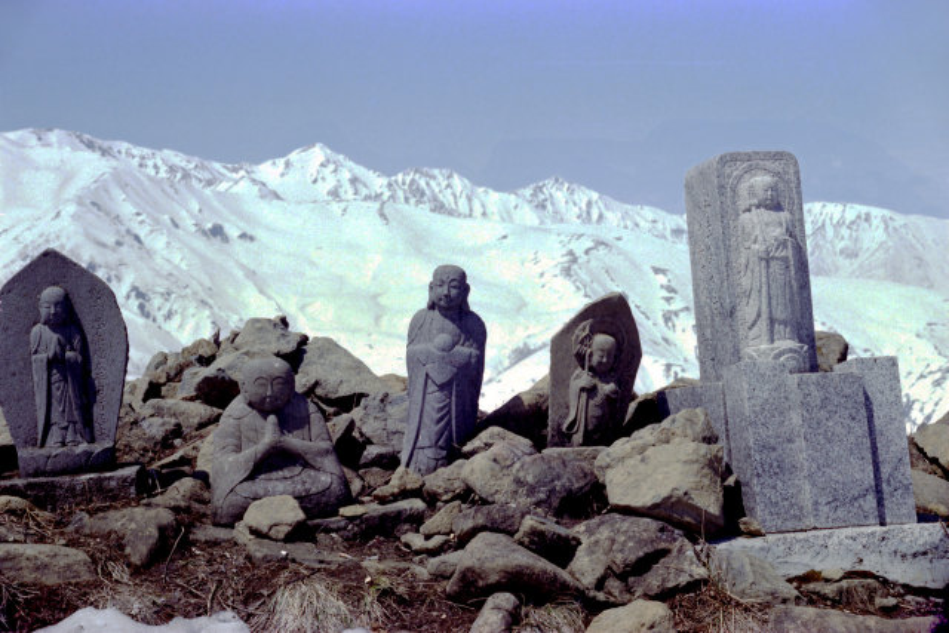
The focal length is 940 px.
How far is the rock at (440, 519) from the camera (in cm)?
736.7
